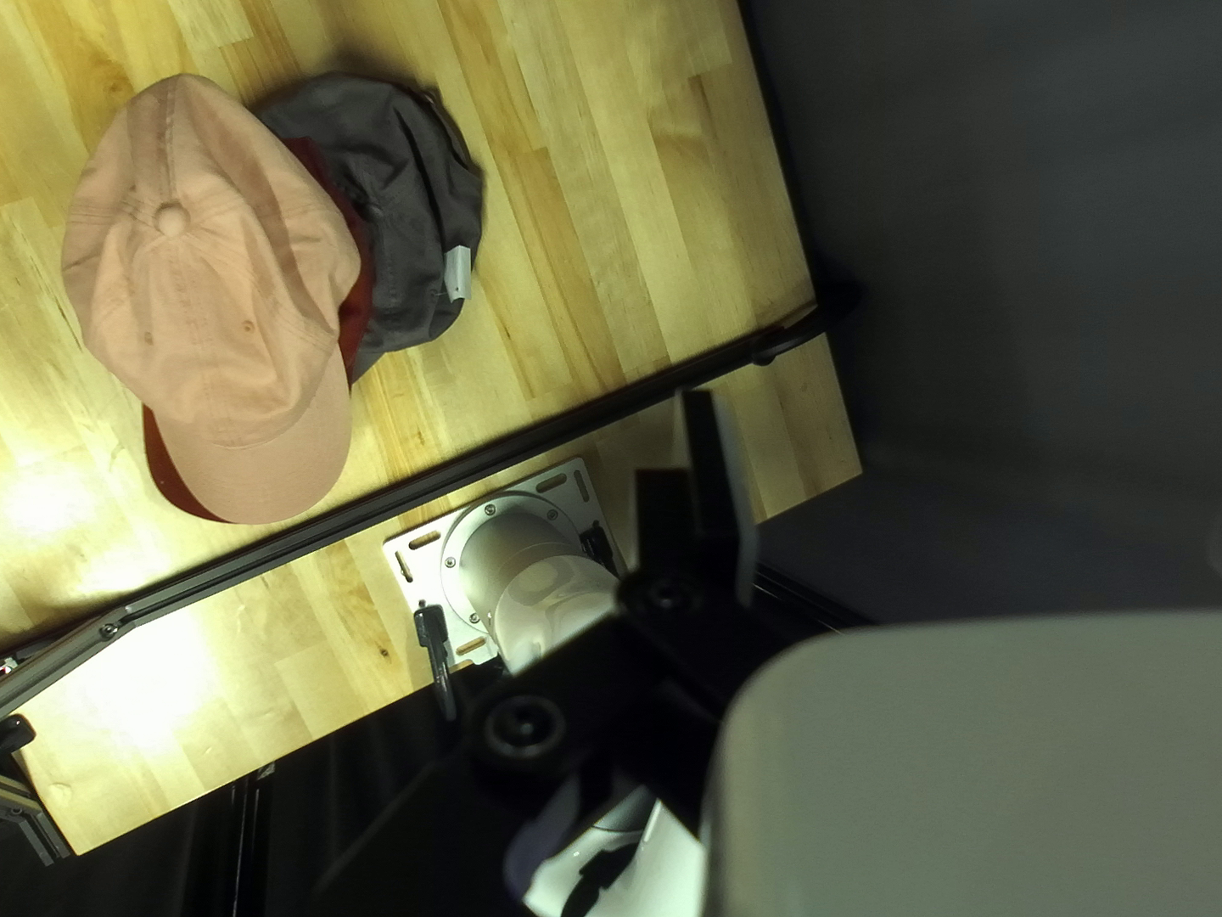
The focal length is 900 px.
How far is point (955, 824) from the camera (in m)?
0.062
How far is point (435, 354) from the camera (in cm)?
70.8
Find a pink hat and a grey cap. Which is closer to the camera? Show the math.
Pink hat: pixel (208, 240), depth ~ 52.2 cm
Grey cap: pixel (378, 126), depth ~ 61.3 cm
Comparison: 52.2 < 61.3
Answer: pink hat
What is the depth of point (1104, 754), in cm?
6.6
